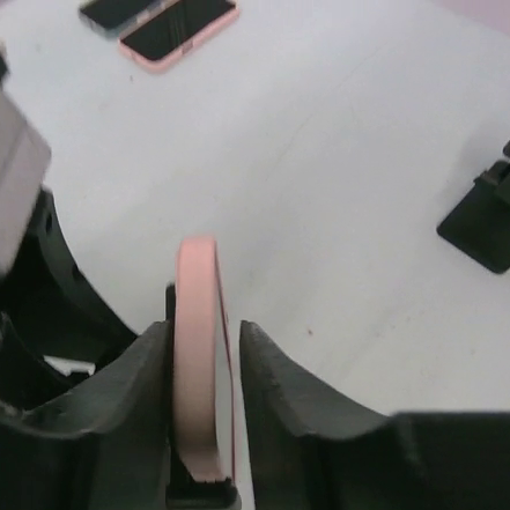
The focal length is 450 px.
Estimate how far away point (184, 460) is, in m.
0.128
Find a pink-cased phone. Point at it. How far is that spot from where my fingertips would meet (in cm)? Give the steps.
Where the fingertips would meet: pixel (203, 332), depth ≈ 14.9 cm
Pink-cased phone: pixel (204, 372), depth ≈ 12.5 cm
Ahead = object depth - fingertip depth = 12.5 - 14.9 = -2.4 cm
Right of the fingertips ≈ 0.0 cm
Down from the fingertips ≈ 0.9 cm
Straight-line distance = √(ahead² + right² + down²) = √((-2.4)² + 0.0² + 0.9²) = 2.6 cm
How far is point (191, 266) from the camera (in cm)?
14.1
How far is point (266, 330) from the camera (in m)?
0.387
